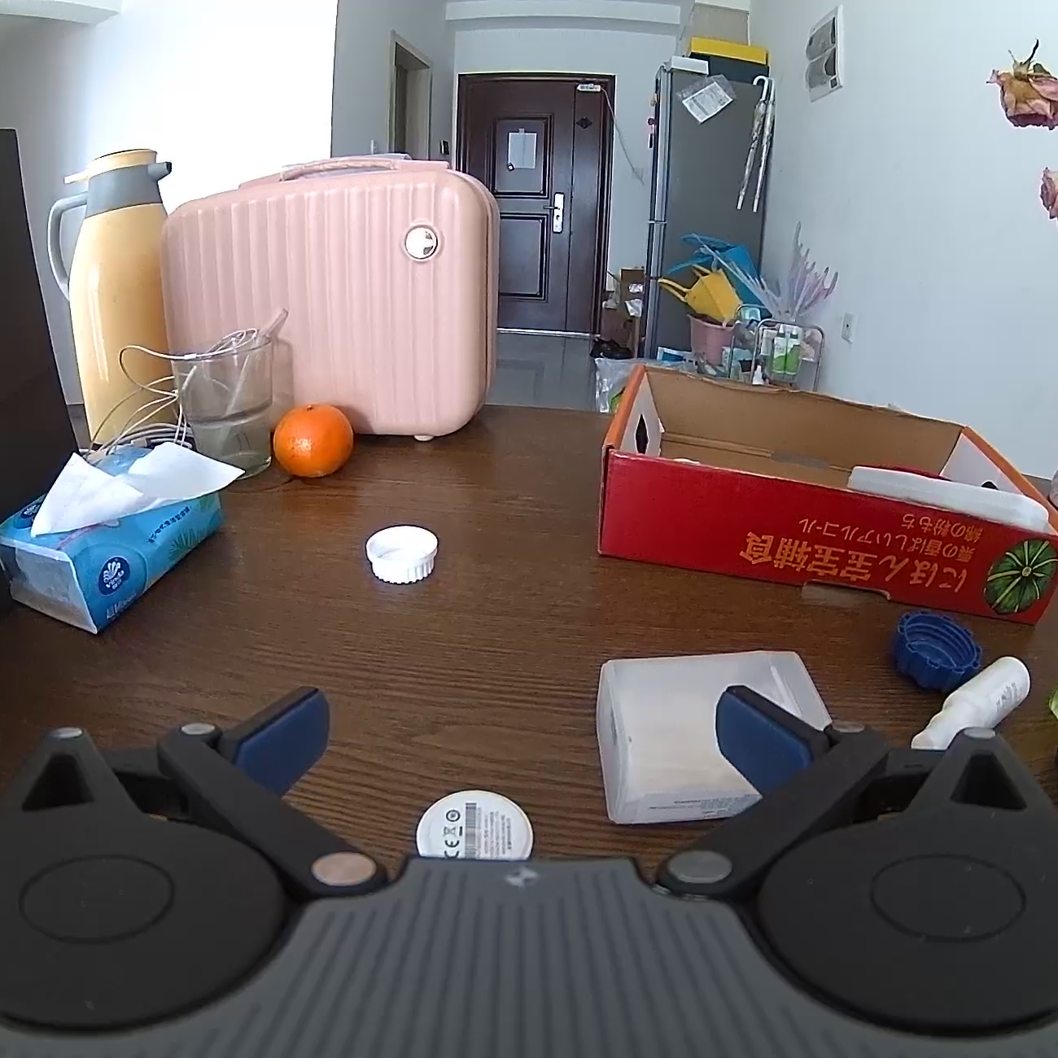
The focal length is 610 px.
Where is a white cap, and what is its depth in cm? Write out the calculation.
Position in the image: (403, 553)
Edge pixels: (367, 555), (435, 555)
Size in pixels = 435 - 367 = 68 px
Real size ~ 3.9 cm
Depth = focal length * real size / size in pixels = 610 * 3.9 / 68 = 35.0 cm
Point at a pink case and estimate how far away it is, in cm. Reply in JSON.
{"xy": [389, 332], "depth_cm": 46.5}
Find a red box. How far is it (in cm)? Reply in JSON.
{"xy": [719, 475], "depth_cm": 32.2}
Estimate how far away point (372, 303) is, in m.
0.451
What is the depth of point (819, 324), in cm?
186.0
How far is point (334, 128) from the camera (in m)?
2.127
